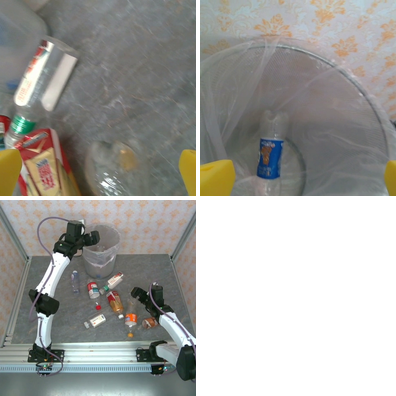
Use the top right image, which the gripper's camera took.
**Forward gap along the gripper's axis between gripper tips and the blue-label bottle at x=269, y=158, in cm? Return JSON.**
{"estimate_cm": 18.9}

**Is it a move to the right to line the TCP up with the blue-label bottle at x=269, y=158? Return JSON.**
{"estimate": false}

